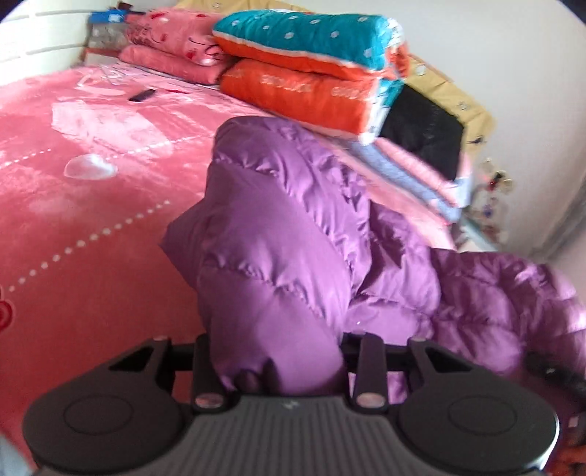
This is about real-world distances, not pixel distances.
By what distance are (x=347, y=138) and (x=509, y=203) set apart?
1116mm

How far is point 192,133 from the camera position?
1.618 ft

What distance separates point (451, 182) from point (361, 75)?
19.85 inches

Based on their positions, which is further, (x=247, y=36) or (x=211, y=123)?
(x=247, y=36)

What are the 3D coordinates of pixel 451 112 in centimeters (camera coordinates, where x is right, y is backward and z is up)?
(73.6, -96.6, 66.4)

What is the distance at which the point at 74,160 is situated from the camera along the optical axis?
0.282 m

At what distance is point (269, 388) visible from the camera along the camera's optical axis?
72 millimetres

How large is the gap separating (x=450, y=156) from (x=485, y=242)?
1.412 ft

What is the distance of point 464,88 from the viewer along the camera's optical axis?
960 mm

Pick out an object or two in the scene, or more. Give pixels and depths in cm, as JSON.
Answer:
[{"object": "pink bed", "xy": [73, 219], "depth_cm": 22.3}]

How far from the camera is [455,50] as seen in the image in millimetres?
863

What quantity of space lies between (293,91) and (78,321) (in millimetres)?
842

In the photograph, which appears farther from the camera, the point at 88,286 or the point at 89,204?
the point at 89,204

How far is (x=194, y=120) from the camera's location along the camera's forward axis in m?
0.548

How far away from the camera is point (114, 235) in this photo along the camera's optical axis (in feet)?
0.789

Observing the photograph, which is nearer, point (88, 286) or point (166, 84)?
point (88, 286)

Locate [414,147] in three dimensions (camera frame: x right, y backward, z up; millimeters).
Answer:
(434, -839, 384)

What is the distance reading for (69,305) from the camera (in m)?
0.167
